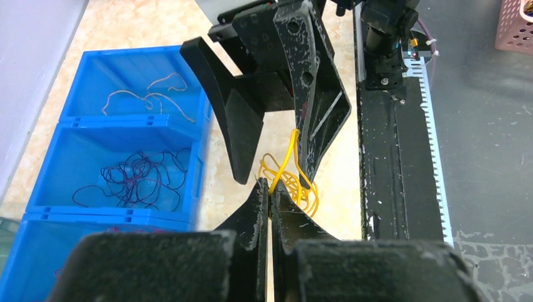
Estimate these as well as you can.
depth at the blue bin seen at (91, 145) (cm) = 50.5
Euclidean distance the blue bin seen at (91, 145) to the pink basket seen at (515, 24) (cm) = 79.0
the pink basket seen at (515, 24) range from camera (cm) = 46.7
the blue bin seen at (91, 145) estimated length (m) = 0.251
